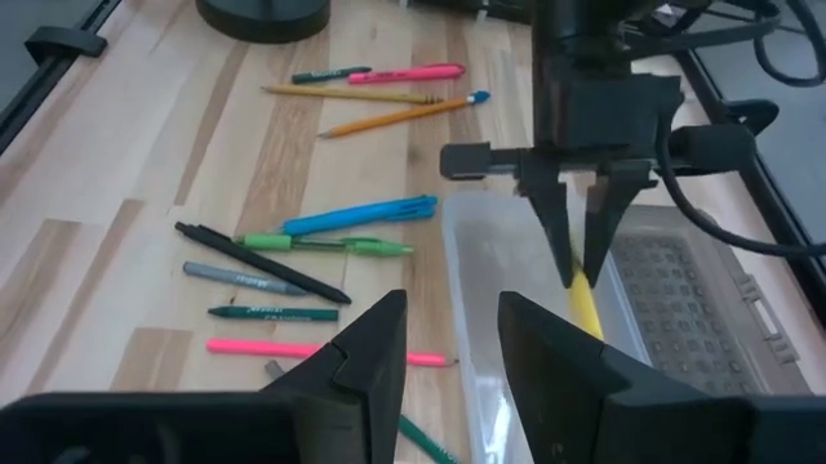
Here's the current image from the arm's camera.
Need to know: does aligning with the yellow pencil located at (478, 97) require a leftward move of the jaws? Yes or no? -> No
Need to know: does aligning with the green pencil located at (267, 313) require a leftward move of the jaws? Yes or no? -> Yes
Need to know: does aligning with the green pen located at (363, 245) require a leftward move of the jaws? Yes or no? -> Yes
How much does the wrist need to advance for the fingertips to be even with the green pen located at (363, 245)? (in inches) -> Approx. 8.4 inches
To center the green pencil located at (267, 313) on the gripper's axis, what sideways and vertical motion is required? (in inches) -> 4.5 inches to the left, 3.9 inches down
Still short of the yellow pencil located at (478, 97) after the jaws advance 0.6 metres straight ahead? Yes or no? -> No
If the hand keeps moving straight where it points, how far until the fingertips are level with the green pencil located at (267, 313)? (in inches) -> Approx. 6.3 inches
